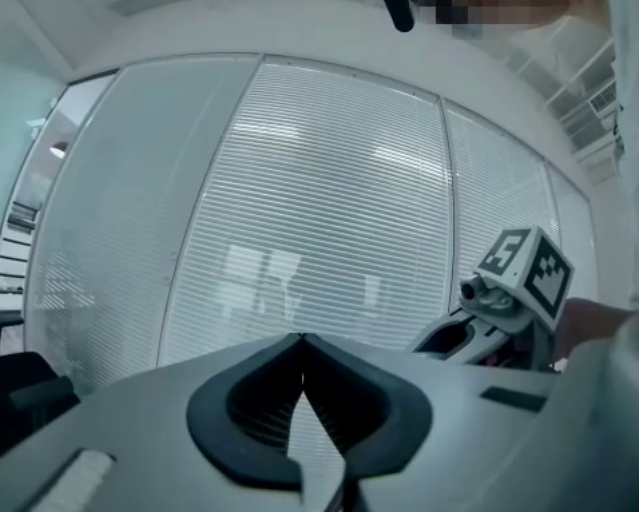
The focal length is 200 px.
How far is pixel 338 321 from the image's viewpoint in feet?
2.44

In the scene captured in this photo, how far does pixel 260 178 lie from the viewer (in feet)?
2.50

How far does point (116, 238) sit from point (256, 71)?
1.14 meters

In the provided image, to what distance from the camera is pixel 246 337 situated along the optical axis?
2.254 feet

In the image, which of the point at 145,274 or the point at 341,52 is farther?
the point at 341,52

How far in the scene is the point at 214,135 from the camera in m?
0.75

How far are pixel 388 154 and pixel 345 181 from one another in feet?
0.90

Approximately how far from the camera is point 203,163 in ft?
2.40

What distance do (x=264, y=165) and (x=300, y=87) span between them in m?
0.53

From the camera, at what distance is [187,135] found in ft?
2.41

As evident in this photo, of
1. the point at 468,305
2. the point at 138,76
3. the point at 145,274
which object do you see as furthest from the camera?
the point at 138,76

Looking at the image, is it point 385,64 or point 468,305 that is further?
point 385,64

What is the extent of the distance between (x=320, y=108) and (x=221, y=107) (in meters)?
0.50

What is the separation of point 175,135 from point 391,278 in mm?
1182

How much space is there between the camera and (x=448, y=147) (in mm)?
920

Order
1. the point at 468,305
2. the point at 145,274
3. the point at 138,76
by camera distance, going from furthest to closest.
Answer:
the point at 138,76 > the point at 145,274 > the point at 468,305

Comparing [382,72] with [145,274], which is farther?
[382,72]

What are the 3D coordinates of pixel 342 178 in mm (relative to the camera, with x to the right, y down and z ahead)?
(104, -326, 814)

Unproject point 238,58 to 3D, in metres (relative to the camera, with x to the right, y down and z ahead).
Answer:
(-0.460, -1.194, 0.821)

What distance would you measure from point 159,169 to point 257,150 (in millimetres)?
471

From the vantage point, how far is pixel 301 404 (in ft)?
2.20

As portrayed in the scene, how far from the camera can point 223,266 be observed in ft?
2.31

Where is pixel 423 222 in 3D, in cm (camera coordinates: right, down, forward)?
(45.9, -14.0, 84.3)
